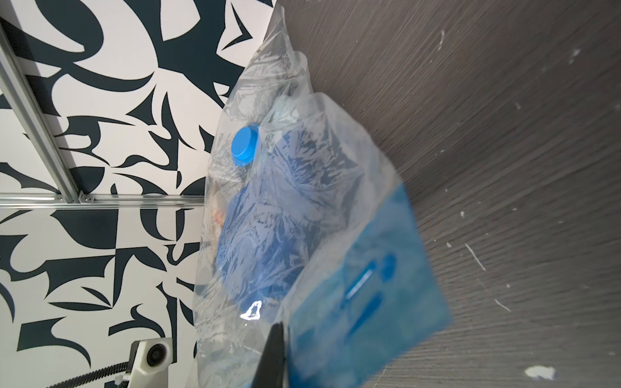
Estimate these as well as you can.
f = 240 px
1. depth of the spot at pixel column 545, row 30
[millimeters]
Roughly 129 mm
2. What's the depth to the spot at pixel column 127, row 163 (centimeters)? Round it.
Roughly 68 cm
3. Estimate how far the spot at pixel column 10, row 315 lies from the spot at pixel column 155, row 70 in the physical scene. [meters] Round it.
Roughly 0.65 m
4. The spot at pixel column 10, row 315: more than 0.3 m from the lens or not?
Yes
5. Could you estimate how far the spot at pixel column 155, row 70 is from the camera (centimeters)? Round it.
Roughly 49 cm
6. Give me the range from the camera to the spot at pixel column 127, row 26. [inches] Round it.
Roughly 16 in
